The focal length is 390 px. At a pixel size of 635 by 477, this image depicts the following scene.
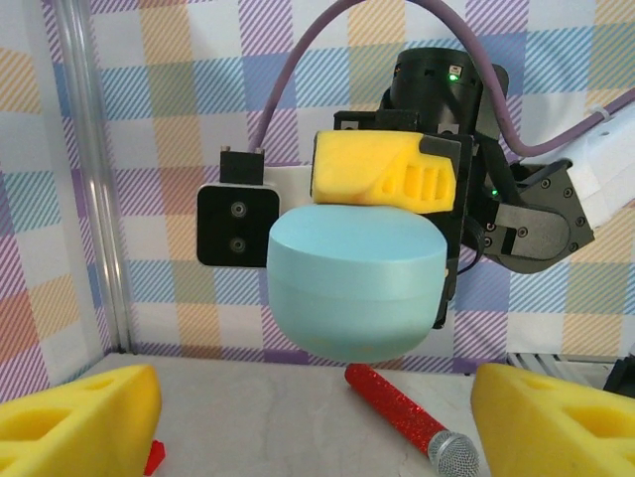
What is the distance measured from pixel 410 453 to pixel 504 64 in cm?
56.1

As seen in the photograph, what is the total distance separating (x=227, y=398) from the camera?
58.1cm

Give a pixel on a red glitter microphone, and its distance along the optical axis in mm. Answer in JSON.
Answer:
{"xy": [412, 418], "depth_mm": 469}

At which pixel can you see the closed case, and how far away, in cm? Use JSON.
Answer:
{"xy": [356, 283], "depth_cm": 7.1}

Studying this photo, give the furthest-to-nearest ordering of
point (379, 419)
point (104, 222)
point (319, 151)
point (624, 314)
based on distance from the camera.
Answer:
1. point (104, 222)
2. point (624, 314)
3. point (379, 419)
4. point (319, 151)

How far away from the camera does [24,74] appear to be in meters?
0.592

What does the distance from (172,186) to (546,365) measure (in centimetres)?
71.3

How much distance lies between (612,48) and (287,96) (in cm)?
48.5

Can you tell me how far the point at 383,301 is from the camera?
72 millimetres

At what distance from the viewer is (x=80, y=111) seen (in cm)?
68.0

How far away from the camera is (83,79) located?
26.56 inches

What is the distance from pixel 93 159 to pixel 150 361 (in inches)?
14.85

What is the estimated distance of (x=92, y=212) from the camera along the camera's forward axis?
71.9 cm

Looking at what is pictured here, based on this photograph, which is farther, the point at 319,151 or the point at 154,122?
the point at 154,122

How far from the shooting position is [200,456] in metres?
0.469

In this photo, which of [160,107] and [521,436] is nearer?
[521,436]

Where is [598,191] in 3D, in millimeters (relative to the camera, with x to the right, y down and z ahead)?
(187, -32, 252)

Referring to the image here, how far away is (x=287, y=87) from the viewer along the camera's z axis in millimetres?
646

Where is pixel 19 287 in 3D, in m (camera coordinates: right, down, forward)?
(-0.443, 0.072, 0.583)
